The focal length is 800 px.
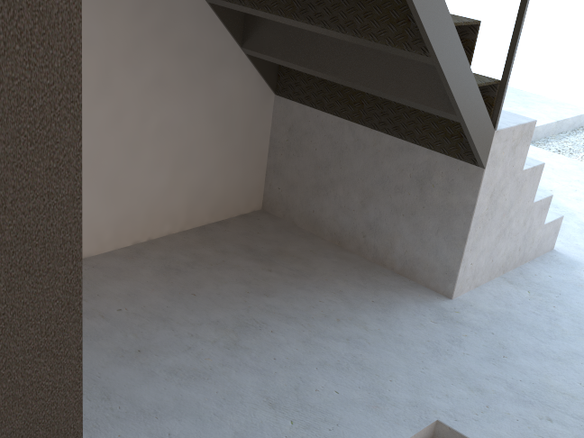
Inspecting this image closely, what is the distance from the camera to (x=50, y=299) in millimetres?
1563

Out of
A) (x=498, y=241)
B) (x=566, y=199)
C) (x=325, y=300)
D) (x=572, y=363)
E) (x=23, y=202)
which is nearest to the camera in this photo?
(x=23, y=202)

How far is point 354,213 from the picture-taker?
3.64 meters

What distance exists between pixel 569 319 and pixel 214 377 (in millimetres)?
1596

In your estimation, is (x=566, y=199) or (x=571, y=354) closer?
(x=571, y=354)

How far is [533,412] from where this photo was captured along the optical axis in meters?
2.66

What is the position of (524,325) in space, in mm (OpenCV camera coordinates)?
(943, 434, 3234)

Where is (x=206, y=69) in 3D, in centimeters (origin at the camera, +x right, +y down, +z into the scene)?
(-36, -63, 347)

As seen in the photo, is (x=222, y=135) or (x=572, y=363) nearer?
(x=572, y=363)

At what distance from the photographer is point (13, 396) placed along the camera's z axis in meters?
1.57

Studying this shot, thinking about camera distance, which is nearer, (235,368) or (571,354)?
(235,368)

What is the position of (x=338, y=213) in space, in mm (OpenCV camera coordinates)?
(214, -25, 3709)

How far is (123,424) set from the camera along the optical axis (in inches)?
91.3

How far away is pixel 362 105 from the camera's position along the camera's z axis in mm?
3484

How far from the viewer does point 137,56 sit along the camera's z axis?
125 inches

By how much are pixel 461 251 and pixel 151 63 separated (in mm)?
1464

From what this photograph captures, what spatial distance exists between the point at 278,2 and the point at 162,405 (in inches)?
60.1

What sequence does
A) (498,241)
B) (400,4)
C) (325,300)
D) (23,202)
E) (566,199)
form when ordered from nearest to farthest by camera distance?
(23,202) → (400,4) → (325,300) → (498,241) → (566,199)

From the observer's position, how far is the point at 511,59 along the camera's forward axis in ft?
9.84

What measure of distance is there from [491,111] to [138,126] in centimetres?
139

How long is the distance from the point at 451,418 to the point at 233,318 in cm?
90

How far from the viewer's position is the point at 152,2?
315 centimetres

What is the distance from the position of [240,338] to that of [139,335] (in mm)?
363
